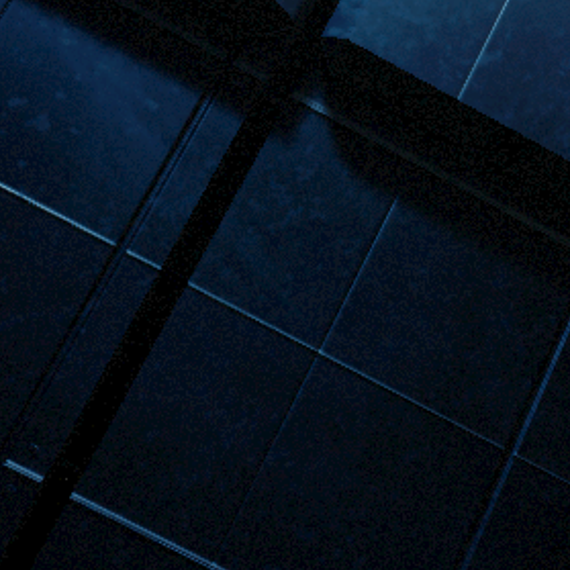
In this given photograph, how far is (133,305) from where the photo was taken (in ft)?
7.35

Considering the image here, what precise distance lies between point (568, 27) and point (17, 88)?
1.90 metres

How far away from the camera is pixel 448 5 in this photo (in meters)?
2.06

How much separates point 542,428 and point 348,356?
73cm

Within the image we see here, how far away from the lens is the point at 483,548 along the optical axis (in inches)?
92.3

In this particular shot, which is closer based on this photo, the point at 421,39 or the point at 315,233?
the point at 421,39

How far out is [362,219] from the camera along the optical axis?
7.48 ft

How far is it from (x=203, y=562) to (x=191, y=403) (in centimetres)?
50

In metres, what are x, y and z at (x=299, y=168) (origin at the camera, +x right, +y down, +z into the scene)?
(0.05, -0.42, 2.26)

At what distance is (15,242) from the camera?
7.24ft

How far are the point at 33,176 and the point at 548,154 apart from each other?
173cm

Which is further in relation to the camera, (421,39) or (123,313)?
(123,313)

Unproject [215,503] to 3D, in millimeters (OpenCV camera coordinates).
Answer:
(-220, 689, 2279)

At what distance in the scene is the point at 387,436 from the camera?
231 cm

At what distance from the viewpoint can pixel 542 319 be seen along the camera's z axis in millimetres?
2334

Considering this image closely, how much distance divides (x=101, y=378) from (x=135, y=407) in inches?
6.3

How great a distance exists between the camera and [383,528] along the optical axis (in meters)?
2.32

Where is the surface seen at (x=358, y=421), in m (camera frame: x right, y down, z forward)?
(0.25, 0.45, 2.30)

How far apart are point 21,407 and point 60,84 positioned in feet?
3.50

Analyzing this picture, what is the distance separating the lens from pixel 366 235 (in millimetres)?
2282
